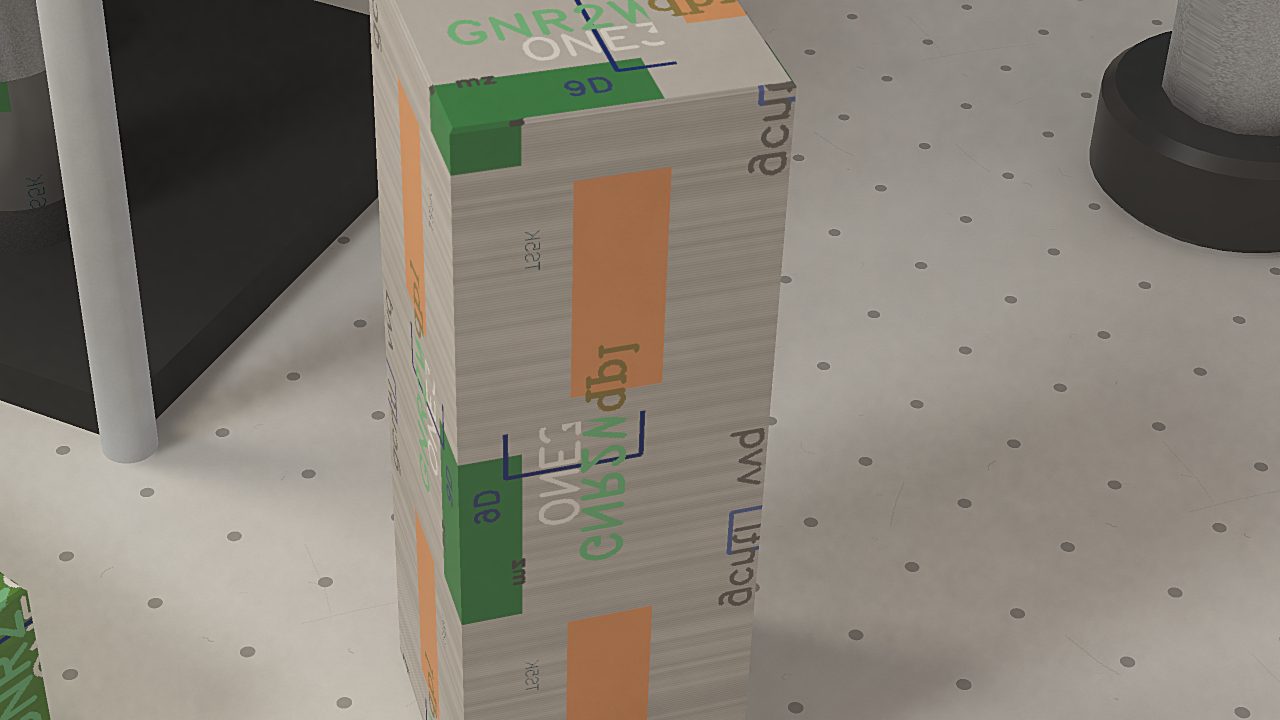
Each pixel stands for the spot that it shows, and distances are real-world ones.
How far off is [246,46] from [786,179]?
1.314 ft

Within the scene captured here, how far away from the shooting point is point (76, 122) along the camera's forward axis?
1.943ft

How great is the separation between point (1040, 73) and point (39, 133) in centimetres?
35.7

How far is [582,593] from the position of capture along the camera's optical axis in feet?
1.672

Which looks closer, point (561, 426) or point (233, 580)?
point (561, 426)

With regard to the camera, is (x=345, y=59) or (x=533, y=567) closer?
(x=533, y=567)

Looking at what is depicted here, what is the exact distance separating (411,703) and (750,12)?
368 mm

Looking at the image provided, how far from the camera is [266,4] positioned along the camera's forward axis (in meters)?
0.838

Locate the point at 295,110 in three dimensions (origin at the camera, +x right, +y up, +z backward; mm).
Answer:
(-115, 83, -783)

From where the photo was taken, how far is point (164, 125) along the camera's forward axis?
0.773 metres

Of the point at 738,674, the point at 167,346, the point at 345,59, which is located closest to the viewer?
the point at 738,674

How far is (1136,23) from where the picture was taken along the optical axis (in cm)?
87.5

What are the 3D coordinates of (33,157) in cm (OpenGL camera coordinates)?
(-18.0, 6.0, -69.7)

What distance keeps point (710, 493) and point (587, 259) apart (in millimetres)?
73

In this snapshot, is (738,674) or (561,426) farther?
(738,674)

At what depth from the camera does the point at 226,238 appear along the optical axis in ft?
2.375

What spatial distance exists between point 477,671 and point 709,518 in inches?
2.42

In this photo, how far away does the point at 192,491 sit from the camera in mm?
653

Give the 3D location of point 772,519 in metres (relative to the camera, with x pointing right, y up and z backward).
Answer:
(0.037, -0.044, -0.651)

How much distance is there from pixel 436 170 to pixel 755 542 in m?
0.122

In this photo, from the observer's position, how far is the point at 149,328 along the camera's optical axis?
687 mm

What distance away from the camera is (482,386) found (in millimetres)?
466

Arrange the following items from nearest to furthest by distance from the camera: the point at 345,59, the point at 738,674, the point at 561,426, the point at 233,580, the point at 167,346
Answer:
the point at 561,426
the point at 738,674
the point at 233,580
the point at 167,346
the point at 345,59
